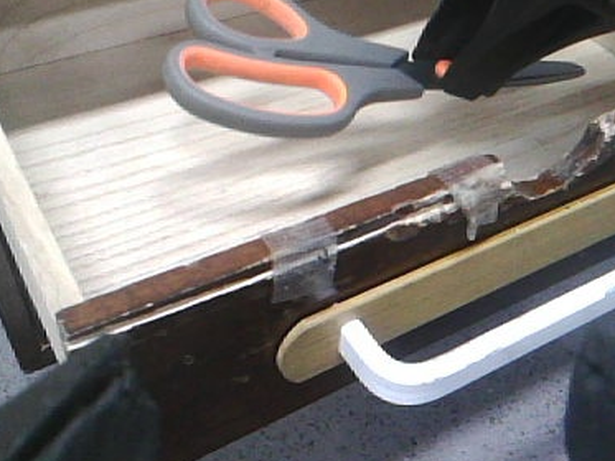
Is it pixel (139,367) or pixel (99,455) that's closer to the camera?
Answer: pixel (99,455)
Depth to pixel (483,43), please. I need it in cm. Just the number.
Answer: 30.7
Looking at this photo, is pixel (589,81) or pixel (254,423) farther from where the picture was taken?
Answer: pixel (589,81)
What is the distance between the camera and pixel (124,432), in cm? Just the number.
Answer: 10.2
What's the depth to pixel (356,173), in cm? Just the number.
Answer: 34.2
